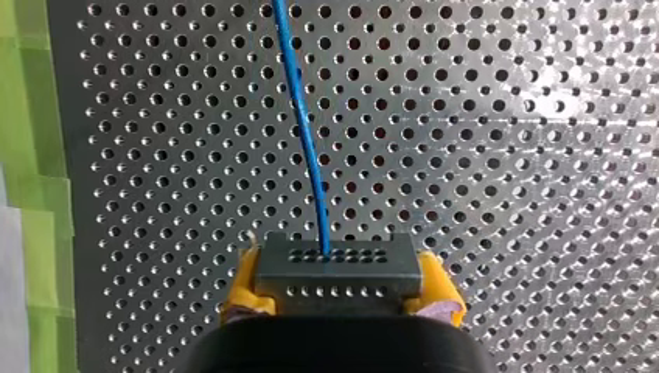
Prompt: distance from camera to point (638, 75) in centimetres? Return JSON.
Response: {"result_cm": 31.3}

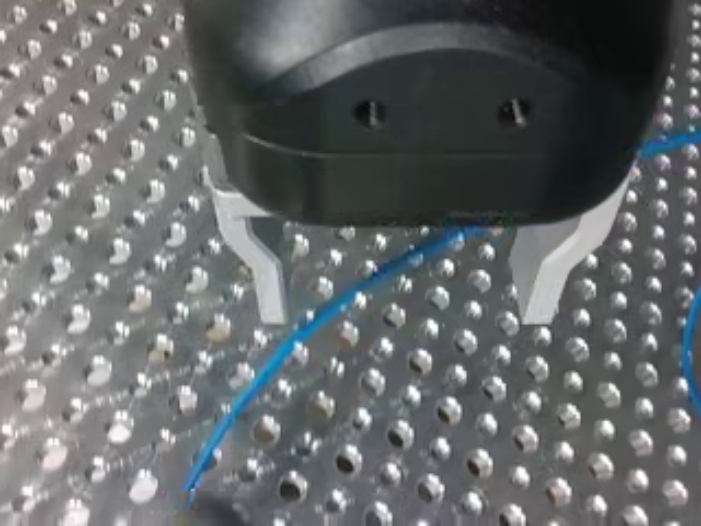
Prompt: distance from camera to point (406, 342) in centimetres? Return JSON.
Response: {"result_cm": 23.9}

